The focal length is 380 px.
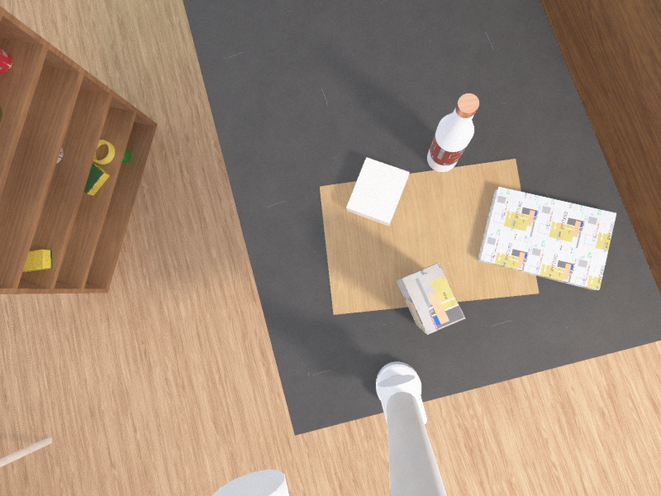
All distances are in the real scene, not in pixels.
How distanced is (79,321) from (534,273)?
5.746 ft

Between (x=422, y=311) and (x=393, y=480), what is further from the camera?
(x=422, y=311)

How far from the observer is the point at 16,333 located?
1.671 m

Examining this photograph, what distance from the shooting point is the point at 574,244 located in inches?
27.83

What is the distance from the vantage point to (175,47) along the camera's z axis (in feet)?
5.666

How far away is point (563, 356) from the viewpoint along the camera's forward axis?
713 millimetres

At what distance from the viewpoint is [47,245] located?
1.364 meters

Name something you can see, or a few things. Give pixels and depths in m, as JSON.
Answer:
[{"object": "bottle", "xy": [453, 135], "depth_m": 0.618}, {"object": "book", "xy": [547, 238], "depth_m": 0.714}, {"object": "box", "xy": [430, 299], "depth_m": 0.586}]

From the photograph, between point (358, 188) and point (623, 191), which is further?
point (623, 191)

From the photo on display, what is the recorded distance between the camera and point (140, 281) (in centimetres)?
162.5

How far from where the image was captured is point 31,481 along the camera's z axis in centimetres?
158.9

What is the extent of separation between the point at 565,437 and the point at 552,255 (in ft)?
3.349

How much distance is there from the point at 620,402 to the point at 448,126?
1341mm

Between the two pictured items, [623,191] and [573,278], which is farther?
[623,191]

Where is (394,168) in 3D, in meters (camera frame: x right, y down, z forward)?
(0.126, -0.157, 0.752)

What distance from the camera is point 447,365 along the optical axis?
2.416 feet

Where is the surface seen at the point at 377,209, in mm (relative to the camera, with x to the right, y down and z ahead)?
(92, -75, 748)

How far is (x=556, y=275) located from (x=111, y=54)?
6.627ft
